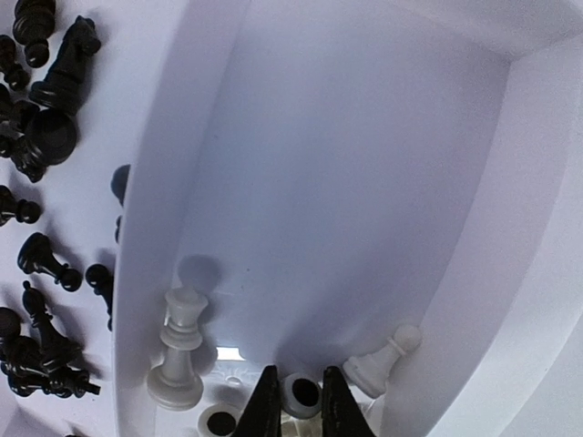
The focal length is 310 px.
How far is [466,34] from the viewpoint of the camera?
68 millimetres

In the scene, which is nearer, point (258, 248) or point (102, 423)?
point (258, 248)

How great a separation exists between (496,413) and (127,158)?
17.3cm

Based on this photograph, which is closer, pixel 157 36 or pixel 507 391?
pixel 157 36

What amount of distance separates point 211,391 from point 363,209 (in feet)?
0.271

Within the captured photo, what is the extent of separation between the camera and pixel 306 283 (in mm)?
86

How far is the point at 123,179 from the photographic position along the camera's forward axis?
0.071 meters

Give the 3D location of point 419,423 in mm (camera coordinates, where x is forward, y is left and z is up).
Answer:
(69, -35, -58)

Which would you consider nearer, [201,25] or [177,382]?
[201,25]

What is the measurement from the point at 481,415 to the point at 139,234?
0.473ft

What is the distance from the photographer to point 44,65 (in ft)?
0.217

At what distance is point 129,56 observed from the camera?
0.243 ft

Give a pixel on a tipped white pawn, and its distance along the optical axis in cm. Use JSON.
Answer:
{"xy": [383, 365], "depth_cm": 8.4}

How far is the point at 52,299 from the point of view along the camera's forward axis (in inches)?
3.65

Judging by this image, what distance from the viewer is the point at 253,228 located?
0.084m

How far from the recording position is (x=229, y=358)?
3.66 inches

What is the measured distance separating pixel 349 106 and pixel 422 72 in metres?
0.023

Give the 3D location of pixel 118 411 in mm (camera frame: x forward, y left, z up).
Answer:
(66, 50, -55)
